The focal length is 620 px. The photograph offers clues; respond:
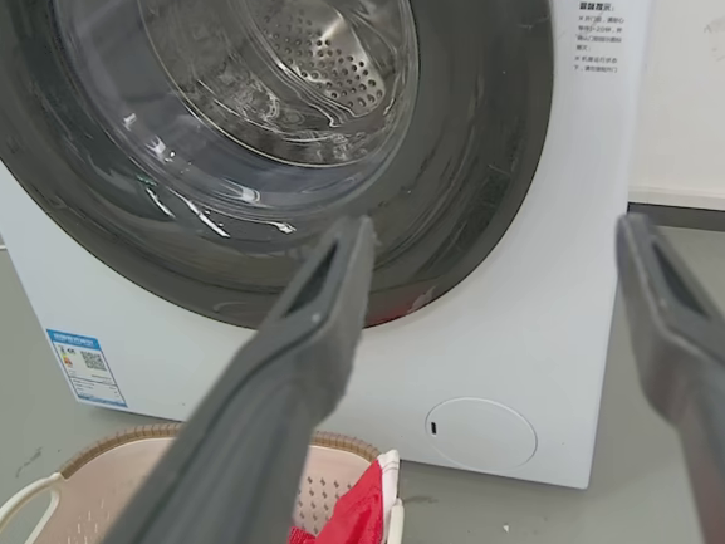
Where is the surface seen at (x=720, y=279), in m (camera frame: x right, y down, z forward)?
(0.567, 0.017, 0.919)

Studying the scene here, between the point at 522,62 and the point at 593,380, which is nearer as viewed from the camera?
the point at 522,62

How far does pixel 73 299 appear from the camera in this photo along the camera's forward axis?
72.1 cm

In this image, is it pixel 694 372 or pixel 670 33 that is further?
pixel 670 33

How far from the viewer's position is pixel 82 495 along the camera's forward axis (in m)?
0.608

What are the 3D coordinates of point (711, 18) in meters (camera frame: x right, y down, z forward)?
(0.525, -0.385, 0.834)

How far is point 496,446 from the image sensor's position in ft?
2.114

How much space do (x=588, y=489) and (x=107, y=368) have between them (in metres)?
0.553

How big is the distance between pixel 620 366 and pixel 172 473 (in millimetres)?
815

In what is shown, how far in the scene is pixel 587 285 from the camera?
0.491 m

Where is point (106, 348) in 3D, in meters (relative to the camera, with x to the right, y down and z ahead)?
(-0.276, 0.080, 0.754)

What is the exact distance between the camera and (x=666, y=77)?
2.969 ft

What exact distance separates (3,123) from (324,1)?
0.291m

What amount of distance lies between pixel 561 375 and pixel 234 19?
0.417m

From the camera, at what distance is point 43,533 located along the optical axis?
569 millimetres

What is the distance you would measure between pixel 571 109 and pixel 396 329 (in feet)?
0.883

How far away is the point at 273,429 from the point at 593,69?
1.249ft

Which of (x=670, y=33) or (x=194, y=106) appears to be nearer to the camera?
(x=194, y=106)

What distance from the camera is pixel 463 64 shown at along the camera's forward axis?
39.0cm

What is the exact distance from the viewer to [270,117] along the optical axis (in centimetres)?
56.7

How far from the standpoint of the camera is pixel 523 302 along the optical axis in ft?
1.715

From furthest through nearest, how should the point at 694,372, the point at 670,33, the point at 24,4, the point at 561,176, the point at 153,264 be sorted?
the point at 670,33 → the point at 153,264 → the point at 24,4 → the point at 561,176 → the point at 694,372

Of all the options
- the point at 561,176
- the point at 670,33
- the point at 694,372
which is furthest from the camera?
the point at 670,33
